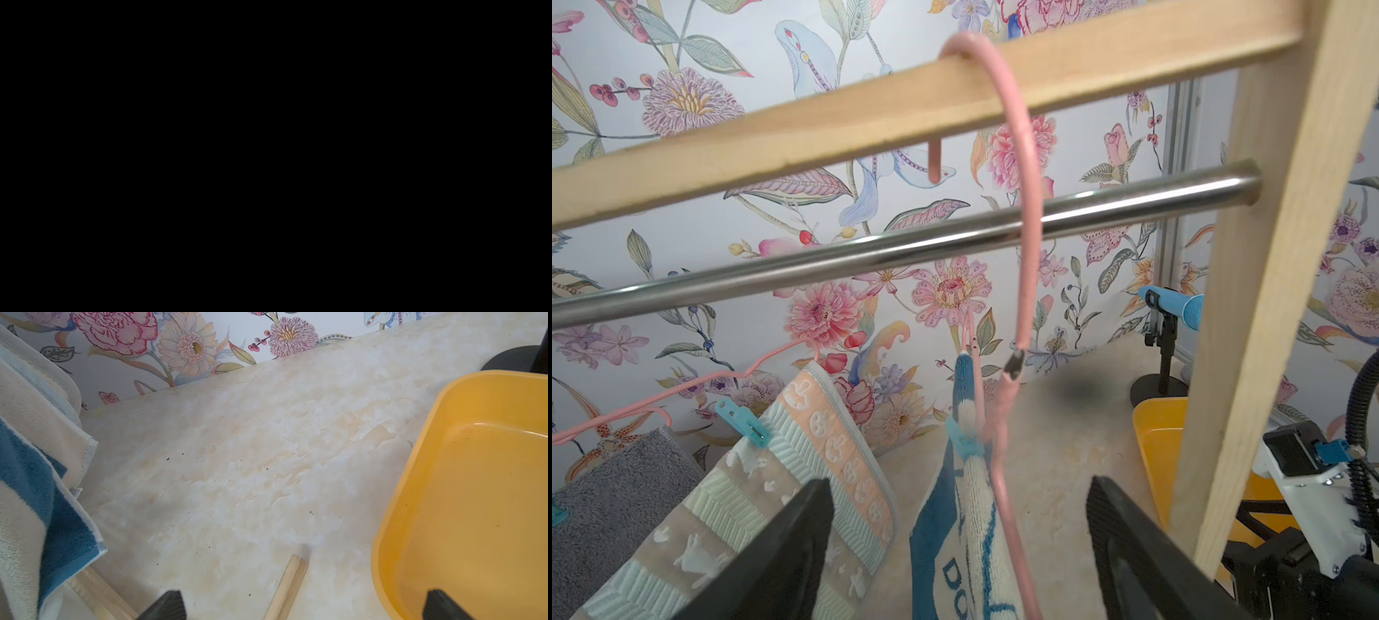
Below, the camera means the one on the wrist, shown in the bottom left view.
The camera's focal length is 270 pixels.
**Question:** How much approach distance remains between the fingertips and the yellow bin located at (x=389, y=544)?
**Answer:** 111 mm.

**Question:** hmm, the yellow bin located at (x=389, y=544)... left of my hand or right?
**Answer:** Right.

